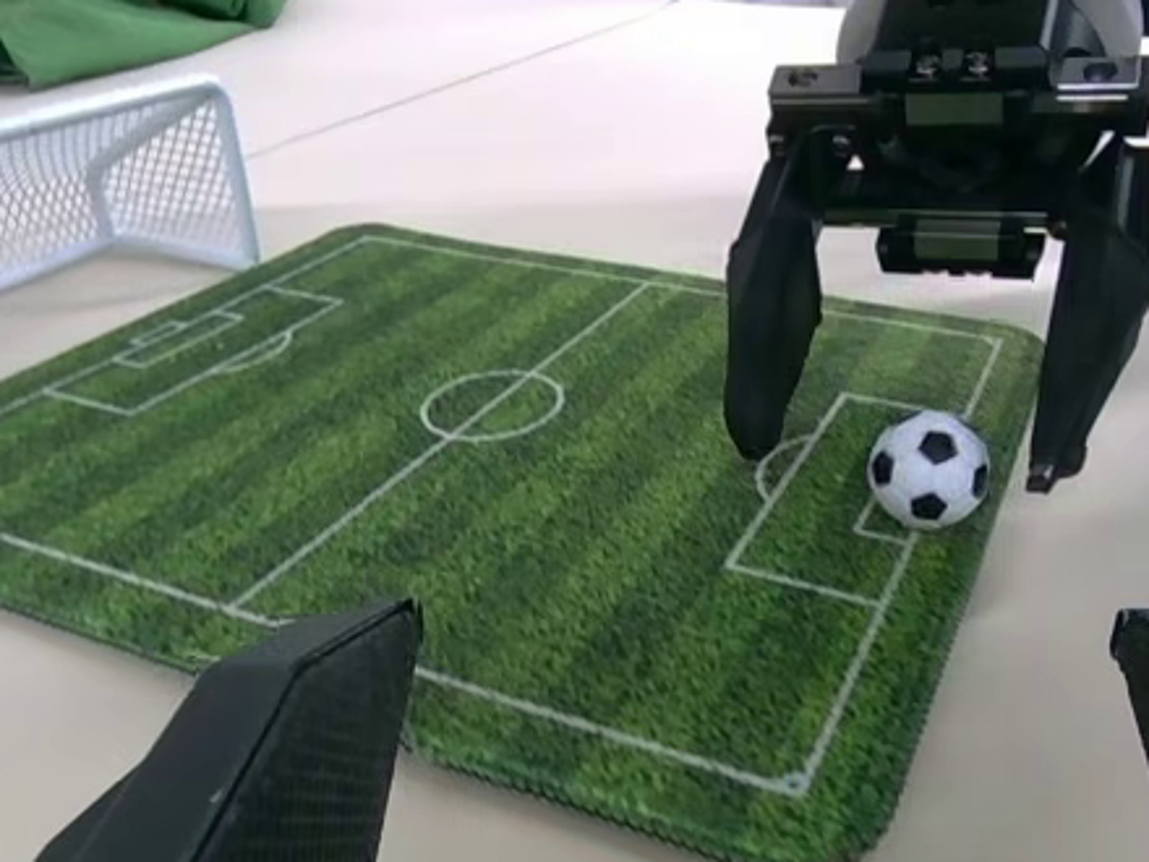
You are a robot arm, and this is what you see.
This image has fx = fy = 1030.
From where the picture was taken, the field mat at x=382, y=518 is about 20.4 centimetres away.
The soccer ball at x=928, y=466 is roughly 2.3 centimetres across.
